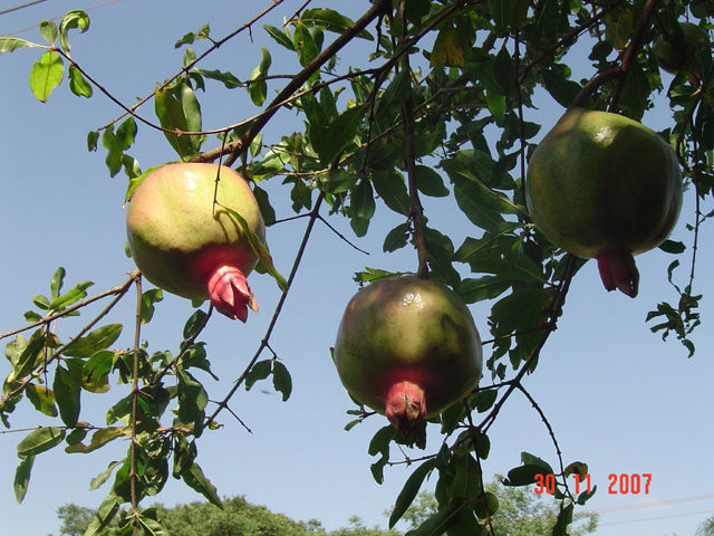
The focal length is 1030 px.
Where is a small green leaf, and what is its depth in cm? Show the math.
Position in the image: (411, 490)
Opposite edges: (389, 527), (432, 458)
Size in the image = sqrt((432 - 389)^2 + (527 - 458)^2) = 81 px
Real size: about 5.0 cm
Depth = focal length * real size / size in the image = 1030 * 5.0 / 81 = 63.6 cm
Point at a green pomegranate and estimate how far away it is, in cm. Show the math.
Position in the image: (604, 191)
Opposite edges: (568, 111), (635, 294)
Size in the image = sqrt((635 - 568)^2 + (294 - 111)^2) = 195 px
Real size: about 9.3 cm
Depth = focal length * real size / size in the image = 1030 * 9.3 / 195 = 49.1 cm
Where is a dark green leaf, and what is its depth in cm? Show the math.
Position in the image: (330, 21)
Opposite edges: (302, 11), (373, 38)
Size in the image = sqrt((373 - 302)^2 + (38 - 11)^2) = 76 px
Real size: about 4.7 cm
Depth = focal length * real size / size in the image = 1030 * 4.7 / 76 = 63.7 cm
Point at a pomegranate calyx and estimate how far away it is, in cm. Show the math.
Position in the image: (406, 408)
Opposite edges: (403, 381), (409, 439)
Size in the image = sqrt((409 - 403)^2 + (439 - 381)^2) = 58 px
Real size: about 2.7 cm
Depth = focal length * real size / size in the image = 1030 * 2.7 / 58 = 47.9 cm
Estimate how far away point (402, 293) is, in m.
0.50
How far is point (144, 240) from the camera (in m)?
0.49
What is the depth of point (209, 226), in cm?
49.0
